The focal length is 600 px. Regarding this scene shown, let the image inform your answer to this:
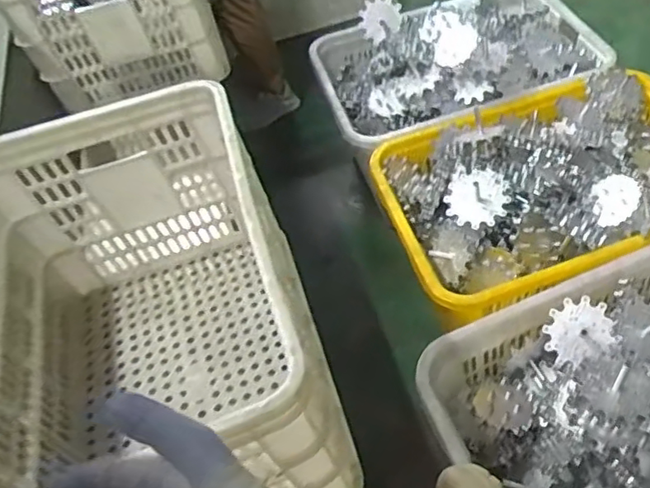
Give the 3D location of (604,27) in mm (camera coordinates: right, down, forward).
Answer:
(1168, -910, 2388)

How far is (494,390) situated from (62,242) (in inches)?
30.93

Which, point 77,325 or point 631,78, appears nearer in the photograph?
point 77,325

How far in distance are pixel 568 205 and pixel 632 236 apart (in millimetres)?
172

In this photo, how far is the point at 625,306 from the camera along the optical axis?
1060mm

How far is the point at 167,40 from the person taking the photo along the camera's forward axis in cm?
137.9

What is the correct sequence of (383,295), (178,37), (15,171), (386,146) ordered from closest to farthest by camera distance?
(15,171) < (178,37) < (386,146) < (383,295)

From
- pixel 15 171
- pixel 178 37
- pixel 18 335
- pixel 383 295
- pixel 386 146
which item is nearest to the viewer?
pixel 18 335

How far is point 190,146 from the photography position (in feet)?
3.068

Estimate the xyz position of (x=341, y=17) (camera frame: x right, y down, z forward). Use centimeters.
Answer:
(9.2, -93.9, 262.9)

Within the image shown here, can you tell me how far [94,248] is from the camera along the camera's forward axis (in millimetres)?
993

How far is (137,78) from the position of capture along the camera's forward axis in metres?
1.425

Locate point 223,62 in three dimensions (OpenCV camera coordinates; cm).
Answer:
(-20.3, -39.1, 142.1)

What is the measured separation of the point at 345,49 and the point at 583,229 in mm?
1074

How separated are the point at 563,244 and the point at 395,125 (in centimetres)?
63.8

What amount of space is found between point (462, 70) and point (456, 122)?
0.141 meters

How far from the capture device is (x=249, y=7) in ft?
7.748

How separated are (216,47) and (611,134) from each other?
3.004 feet

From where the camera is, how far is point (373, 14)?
196.2 cm

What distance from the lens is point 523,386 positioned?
1167 millimetres

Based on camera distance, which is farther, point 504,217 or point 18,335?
point 504,217

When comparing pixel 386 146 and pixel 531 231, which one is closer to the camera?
pixel 531 231

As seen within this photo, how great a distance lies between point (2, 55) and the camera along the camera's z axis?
130.4 centimetres
